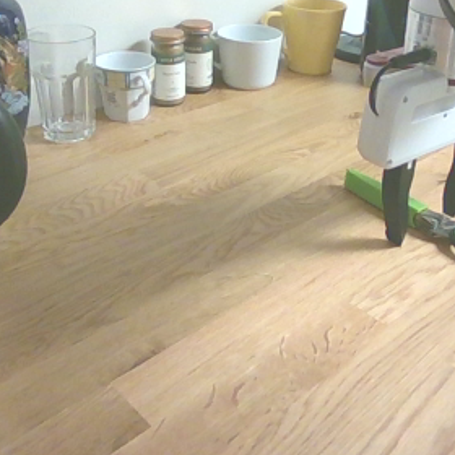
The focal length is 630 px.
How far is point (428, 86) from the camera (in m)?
0.540
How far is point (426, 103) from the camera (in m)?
0.552
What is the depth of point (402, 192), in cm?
58.6
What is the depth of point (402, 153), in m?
0.551
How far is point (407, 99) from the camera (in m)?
0.528
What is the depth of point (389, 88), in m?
0.525
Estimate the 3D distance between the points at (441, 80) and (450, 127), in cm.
5.7
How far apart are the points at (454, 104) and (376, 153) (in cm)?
9.5
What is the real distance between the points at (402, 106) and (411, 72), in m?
0.036
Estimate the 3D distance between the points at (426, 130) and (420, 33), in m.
0.086
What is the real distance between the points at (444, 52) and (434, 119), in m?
0.063
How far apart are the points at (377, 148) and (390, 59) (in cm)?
7.6
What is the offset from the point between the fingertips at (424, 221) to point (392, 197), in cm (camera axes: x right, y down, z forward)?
-4.3, -3.0, -4.8
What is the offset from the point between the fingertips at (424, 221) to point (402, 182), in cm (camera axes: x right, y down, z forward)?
-3.9, -4.5, -6.7
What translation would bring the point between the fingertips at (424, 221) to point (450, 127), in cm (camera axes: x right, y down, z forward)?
0.7, -9.6, -6.4
